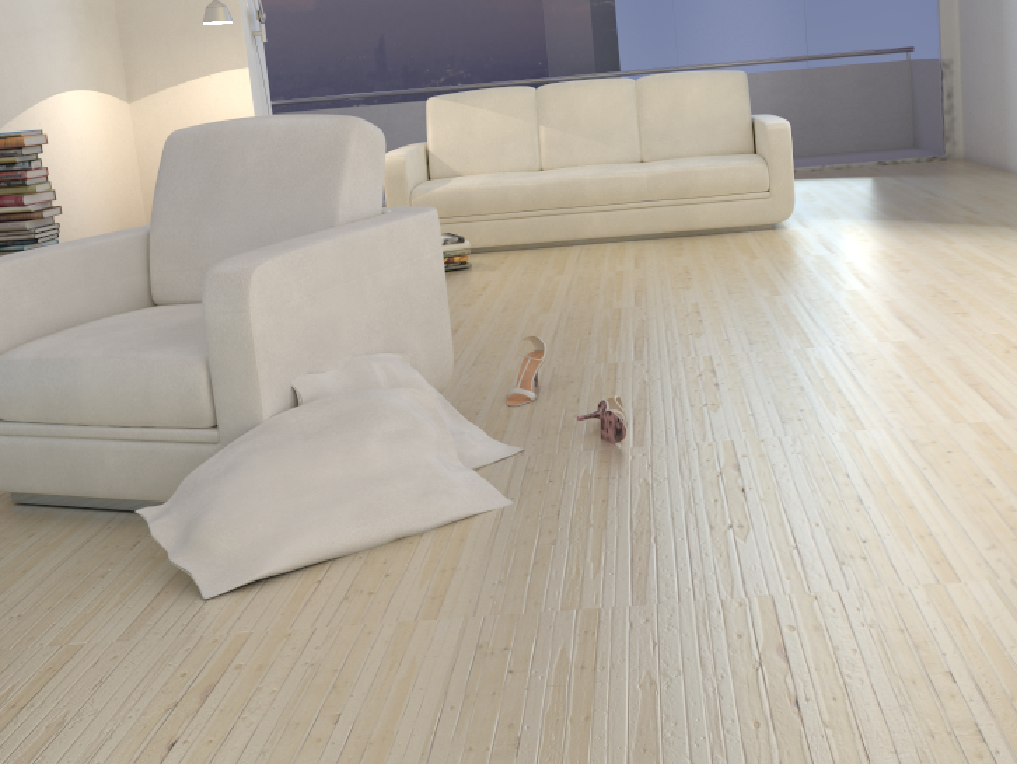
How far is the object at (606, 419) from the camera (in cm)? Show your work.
Endpoints: (583, 420), (617, 397)
Actual size ≈ 10.5 cm
Size in the image = sqrt((617 - 583)^2 + (420 - 397)^2) = 41 px
Focal length ≈ 1240 px
Distance = focal length * actual size / size in the image = 1240 * 10.5 / 41 = 317.6 cm
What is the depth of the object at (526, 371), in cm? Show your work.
Endpoints: (537, 336), (517, 405)
Actual size ≈ 20.9 cm
Size in the image = sqrt((537 - 517)^2 + (405 - 336)^2) = 72 px
Distance = focal length * actual size / size in the image = 1240 * 20.9 / 72 = 359.9 cm
